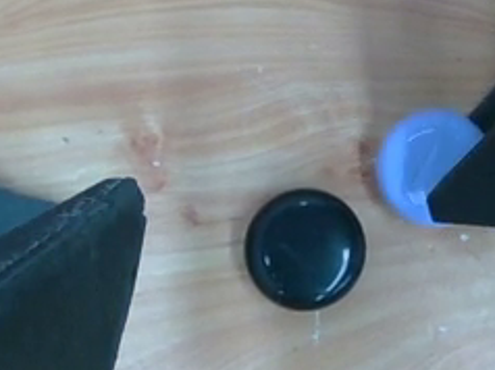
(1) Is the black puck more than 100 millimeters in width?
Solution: No
